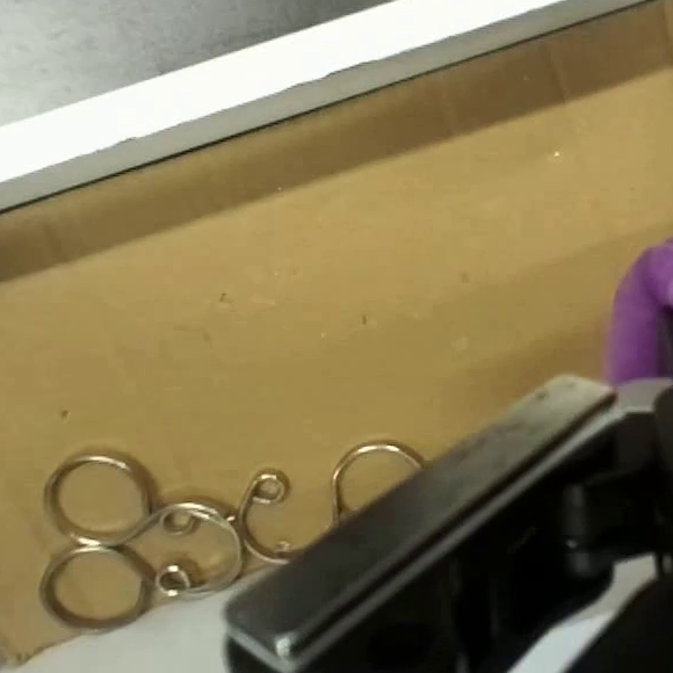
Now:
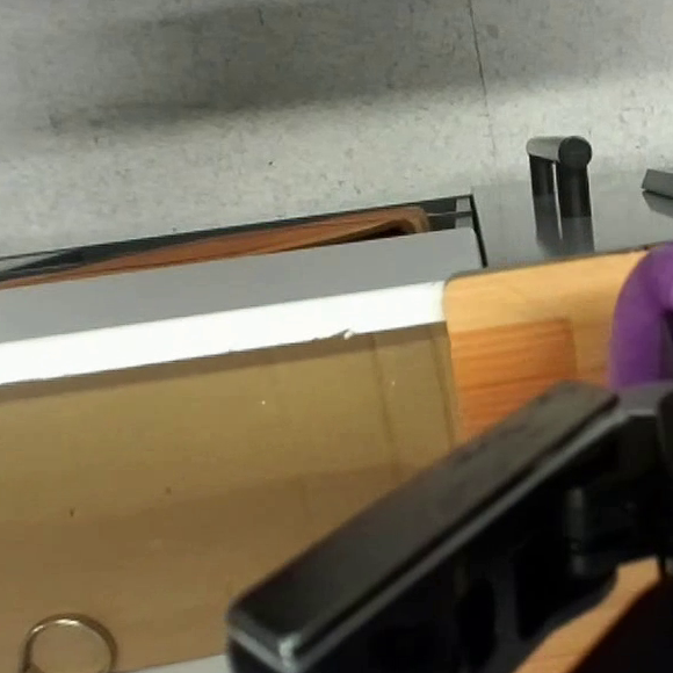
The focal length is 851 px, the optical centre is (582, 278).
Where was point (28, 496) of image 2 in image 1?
[316, 305]
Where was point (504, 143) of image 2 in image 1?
hidden
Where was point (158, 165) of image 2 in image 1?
hidden
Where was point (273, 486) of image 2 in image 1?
[579, 256]
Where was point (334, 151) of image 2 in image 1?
hidden
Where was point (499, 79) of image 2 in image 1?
out of view
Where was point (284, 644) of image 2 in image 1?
on the gripper
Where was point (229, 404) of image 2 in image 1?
[519, 162]
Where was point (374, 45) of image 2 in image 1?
out of view
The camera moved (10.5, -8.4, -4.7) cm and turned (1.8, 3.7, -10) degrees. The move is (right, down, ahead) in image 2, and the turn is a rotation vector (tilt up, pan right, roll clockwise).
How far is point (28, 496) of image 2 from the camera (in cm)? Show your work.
Match in image 1: (316, 305)
Lens distortion: small
Without the rotation = (316, 305) rotated by (-1.8, -3.7, 10) degrees = (251, 280)
Shift in x = 251 − 28 = 223 px
Pixels from centre = 251 − 582 = -331 px
Depth = (focal length × move right − pixels from centre × move ahead) ÷ shift = (851 × 10.5 − (-331) × (-4.7)) ÷ 223 = (8935.5 − 1555.7) ÷ 223 = 7379.8 ÷ 223 = 33.1 cm
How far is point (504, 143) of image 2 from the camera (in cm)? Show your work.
Match in image 1: hidden, so can't triangulate
Estimated depth ≈ 85.1 cm
